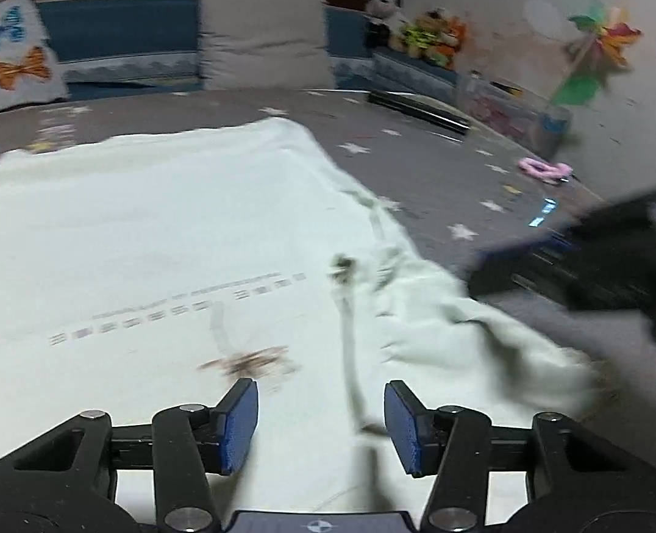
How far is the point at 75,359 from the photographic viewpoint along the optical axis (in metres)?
0.19

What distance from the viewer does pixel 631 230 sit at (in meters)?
0.15

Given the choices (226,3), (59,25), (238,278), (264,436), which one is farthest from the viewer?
(226,3)

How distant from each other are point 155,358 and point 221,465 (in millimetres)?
118

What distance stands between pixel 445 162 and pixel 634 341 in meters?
0.29

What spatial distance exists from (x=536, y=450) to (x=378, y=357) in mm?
148

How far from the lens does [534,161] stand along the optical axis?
1.873 feet

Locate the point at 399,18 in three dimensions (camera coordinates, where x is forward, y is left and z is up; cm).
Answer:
(200.3, -35.3, 123.1)

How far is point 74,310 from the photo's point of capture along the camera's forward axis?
0.704ft

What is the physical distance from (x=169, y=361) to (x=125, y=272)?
0.07 m

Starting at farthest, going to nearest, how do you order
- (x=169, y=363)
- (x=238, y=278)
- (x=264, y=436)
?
1. (x=238, y=278)
2. (x=169, y=363)
3. (x=264, y=436)

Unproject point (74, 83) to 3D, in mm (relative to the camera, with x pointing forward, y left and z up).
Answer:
(1436, 959, 704)

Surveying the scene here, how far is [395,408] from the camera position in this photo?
0.436ft

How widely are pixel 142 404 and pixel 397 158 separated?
14.88 inches

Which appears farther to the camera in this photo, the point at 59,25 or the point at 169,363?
the point at 59,25

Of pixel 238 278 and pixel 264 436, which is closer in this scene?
pixel 264 436

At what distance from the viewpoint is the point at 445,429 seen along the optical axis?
107 millimetres

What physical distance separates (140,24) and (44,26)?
0.39 metres

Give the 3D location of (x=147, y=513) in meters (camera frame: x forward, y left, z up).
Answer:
(0.141, 0.067, -0.091)

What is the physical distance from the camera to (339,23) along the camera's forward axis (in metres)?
1.92

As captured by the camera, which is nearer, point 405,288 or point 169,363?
point 169,363

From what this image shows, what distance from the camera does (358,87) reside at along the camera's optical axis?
1.96 metres

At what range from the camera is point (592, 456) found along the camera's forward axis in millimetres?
75
